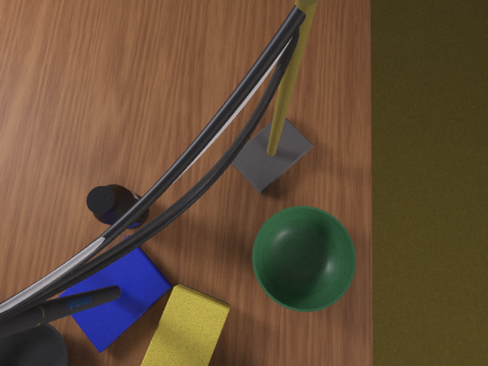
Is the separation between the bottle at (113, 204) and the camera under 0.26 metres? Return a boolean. false
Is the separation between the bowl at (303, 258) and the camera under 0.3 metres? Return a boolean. false
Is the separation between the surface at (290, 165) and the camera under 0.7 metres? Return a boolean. true
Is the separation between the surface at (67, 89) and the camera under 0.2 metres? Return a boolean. false
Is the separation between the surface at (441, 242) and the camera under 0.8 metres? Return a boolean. false
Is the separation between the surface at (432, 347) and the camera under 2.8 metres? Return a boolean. true
